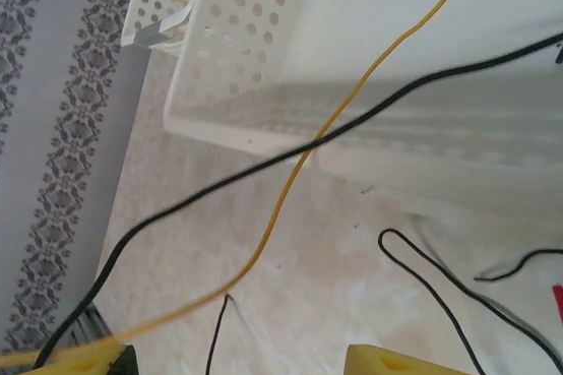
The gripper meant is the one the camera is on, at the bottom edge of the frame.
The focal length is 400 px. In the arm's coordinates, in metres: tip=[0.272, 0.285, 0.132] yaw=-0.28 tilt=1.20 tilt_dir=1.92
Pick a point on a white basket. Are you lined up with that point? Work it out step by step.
White basket: pixel (282, 39)
Spot straight below the gripper: (494, 368)
Offset right in the picture ~ -0.089 m
Offset up in the picture ~ 0.237 m
Picture right, in the arm's axes = (cos(yaw), sin(yaw)) = (cos(-0.28), sin(-0.28)) = (0.961, -0.276)
Picture up, in the arm's axes = (-sin(yaw), cos(yaw)) = (0.276, 0.961)
Move = offset right * picture right + offset up * picture up = -0.089 * (0.961, -0.276) + 0.237 * (0.276, 0.961) = (-0.020, 0.252) m
Goal = tip + move = (0.272, 0.285) + (-0.020, 0.252) = (0.252, 0.537) m
Length of the move = sqrt((-0.020)**2 + 0.252**2) = 0.253 m
Lined up (within 0.02 m)? 0.253 >= 0.02, so no
